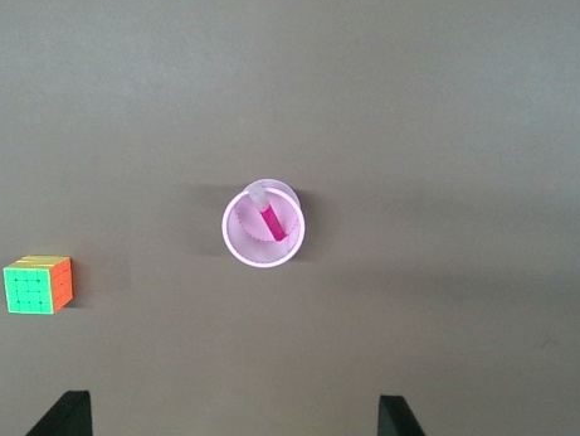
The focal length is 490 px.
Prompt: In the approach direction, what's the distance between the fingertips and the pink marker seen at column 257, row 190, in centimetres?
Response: 35.1 centimetres.

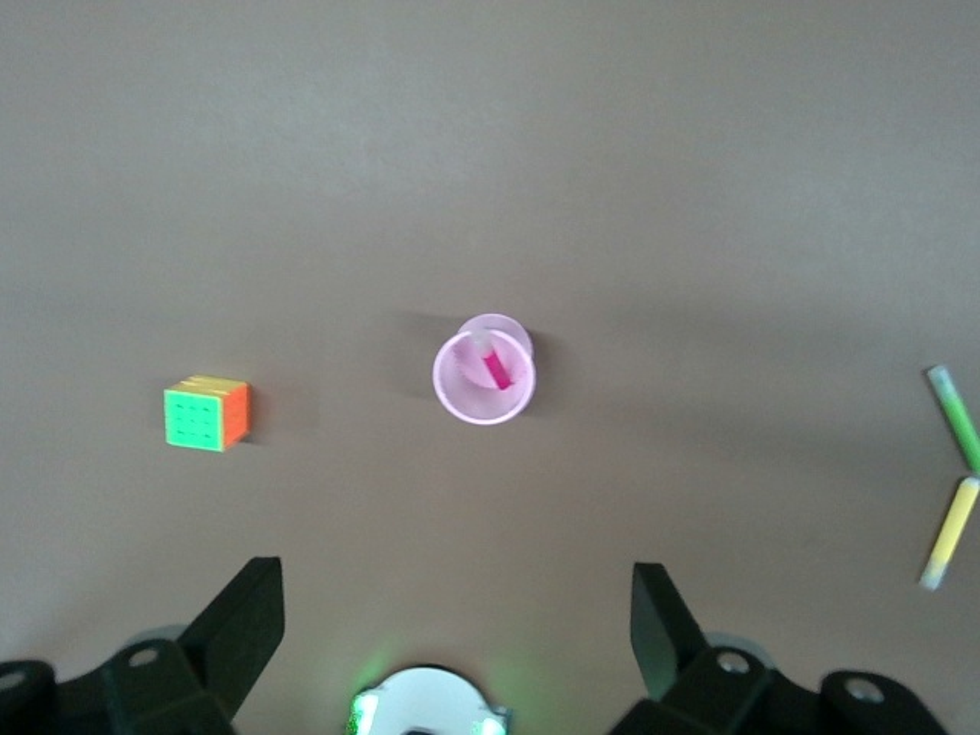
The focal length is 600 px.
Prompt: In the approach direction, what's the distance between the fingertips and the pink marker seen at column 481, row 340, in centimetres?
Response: 39.5 centimetres.

